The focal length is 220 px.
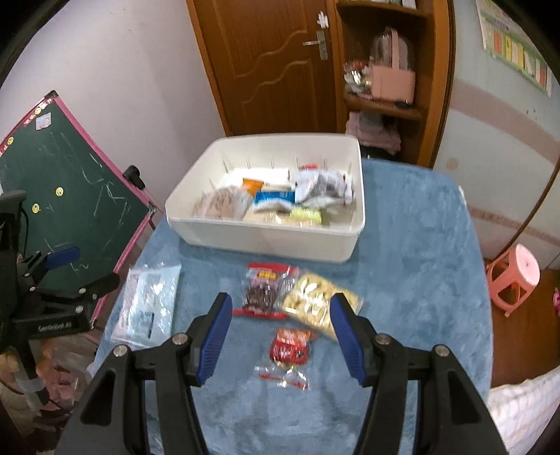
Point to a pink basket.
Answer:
[392,76]

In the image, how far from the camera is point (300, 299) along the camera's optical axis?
251mm

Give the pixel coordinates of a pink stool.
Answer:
[515,276]

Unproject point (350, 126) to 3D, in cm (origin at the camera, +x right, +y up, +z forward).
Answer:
(35.7, 57.9, 93.9)

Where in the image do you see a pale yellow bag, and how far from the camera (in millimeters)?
[316,303], 244 millimeters

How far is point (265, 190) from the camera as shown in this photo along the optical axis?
0.378 metres

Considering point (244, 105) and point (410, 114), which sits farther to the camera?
point (244, 105)

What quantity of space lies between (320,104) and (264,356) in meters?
1.366

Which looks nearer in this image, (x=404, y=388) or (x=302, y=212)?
(x=404, y=388)

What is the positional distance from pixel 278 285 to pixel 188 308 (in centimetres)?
14.7

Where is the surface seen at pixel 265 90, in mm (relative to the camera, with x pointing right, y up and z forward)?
(-94, 971, 1145)

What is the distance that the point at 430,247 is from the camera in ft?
0.950

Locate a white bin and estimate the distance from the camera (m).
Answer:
(266, 241), 0.292 m

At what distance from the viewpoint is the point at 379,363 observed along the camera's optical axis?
0.216 feet

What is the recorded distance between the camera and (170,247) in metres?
0.377

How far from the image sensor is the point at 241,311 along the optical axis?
26.7 cm

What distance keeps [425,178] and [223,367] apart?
0.525 meters

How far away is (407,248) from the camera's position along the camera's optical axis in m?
0.297

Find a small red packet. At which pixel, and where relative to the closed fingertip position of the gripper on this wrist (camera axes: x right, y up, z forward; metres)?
[290,348], offset (0.010, -0.085, 0.089)

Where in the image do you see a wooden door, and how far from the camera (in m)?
(266,60), 0.960 m

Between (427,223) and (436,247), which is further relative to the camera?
(427,223)

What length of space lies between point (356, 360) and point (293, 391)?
7.48 inches

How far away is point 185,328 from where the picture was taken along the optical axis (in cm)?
27.5
